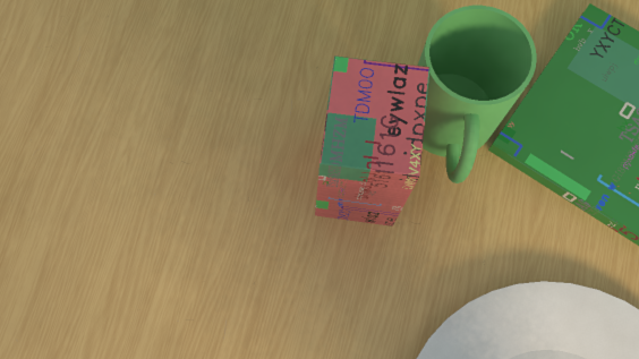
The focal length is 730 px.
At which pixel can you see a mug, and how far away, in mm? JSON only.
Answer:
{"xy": [473, 70], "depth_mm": 588}

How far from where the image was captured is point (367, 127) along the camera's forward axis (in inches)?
17.77

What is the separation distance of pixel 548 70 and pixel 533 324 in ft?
0.657

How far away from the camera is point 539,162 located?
57.1cm

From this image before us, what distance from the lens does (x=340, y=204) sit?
1.729 feet

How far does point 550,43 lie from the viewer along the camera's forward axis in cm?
61.8

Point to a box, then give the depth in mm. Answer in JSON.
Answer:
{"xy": [372, 139], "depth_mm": 449}

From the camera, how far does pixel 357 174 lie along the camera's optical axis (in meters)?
0.456

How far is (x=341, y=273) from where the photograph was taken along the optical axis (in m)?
0.557

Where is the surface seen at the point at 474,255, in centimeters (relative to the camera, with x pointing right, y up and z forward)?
(11.7, -5.8, 56.4)

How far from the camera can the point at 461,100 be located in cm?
48.5

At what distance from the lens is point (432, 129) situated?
0.548m

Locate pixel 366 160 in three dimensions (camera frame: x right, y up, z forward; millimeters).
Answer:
(28, 12, 445)
